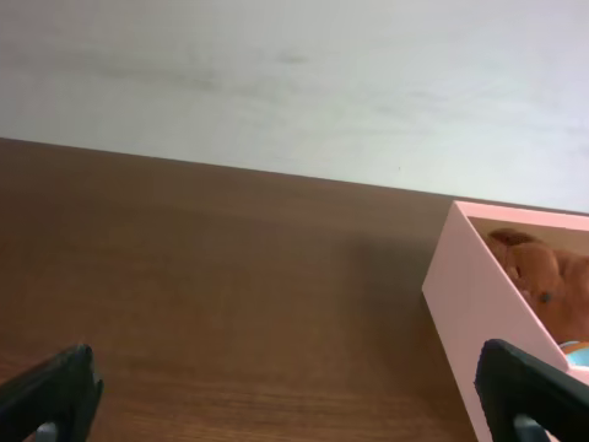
Looking down the gripper's axis, how far ahead of the tips is the box at pixel 480,311? Roughly is fine.
The box at pixel 480,311: 6 in.

Is the separation between the plush at pixel 578,298 and the tool tip below 20 in?
yes

Which way must you shift to be aligned with the box at pixel 480,311: left or right?
Right, I think.

